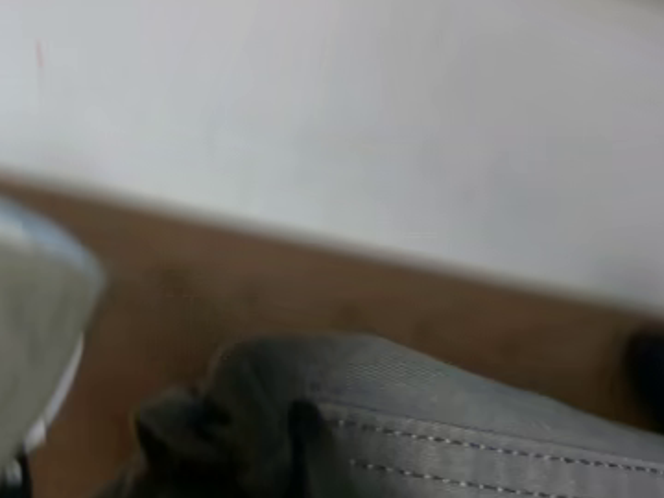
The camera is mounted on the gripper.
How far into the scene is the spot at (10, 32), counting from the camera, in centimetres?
52.6 centimetres.

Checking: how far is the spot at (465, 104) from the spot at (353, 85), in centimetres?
They're about 11.4 centimetres apart.

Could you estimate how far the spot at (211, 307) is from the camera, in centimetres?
Somewhere near 62.2 centimetres.

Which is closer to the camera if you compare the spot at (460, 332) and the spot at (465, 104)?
The spot at (465, 104), I think.

